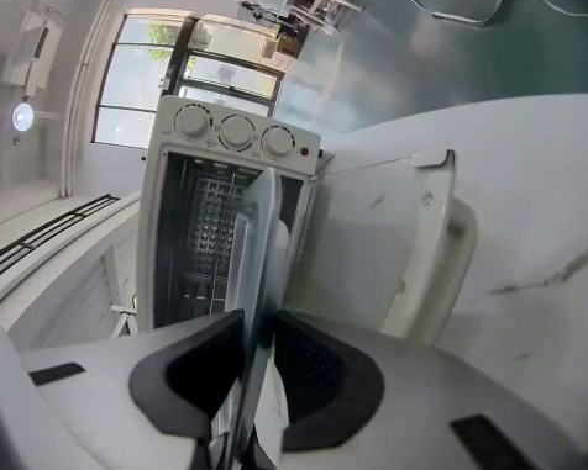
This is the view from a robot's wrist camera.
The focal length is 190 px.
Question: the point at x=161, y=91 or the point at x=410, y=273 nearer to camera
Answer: the point at x=410, y=273

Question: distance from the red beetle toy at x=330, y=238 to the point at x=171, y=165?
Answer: not in the image

